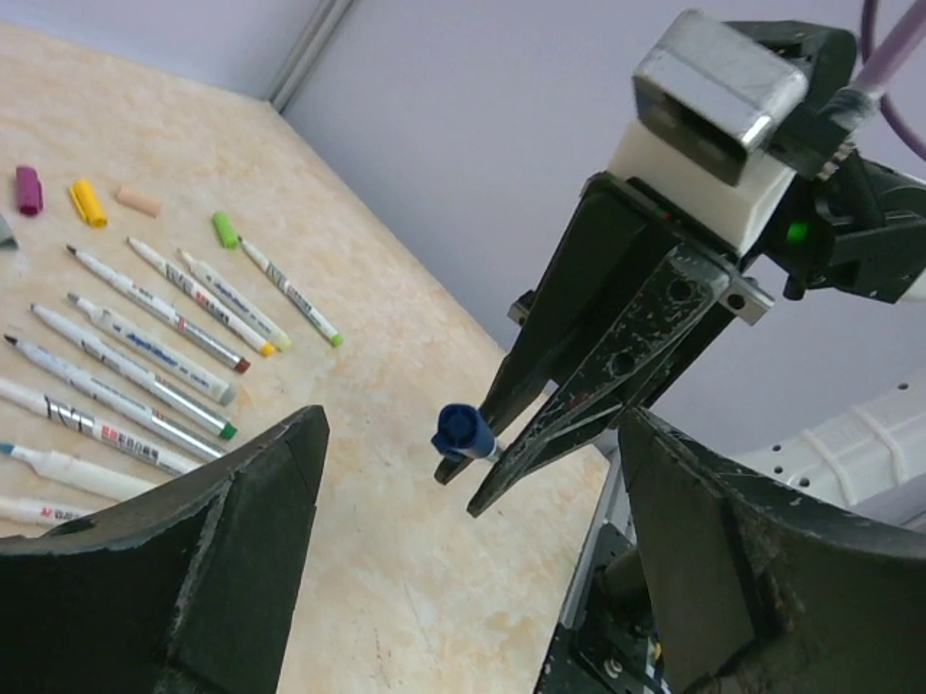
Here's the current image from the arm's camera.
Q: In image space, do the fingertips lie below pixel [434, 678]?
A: no
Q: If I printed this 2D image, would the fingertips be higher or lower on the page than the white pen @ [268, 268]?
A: lower
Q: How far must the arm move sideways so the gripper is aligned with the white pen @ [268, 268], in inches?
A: left: 7.2
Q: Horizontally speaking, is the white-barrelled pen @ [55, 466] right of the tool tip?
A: no
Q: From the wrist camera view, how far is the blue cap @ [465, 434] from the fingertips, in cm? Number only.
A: 0.5
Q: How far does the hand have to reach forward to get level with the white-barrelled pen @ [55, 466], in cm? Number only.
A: 4.1
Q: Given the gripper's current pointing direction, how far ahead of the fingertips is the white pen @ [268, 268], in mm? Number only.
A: 294
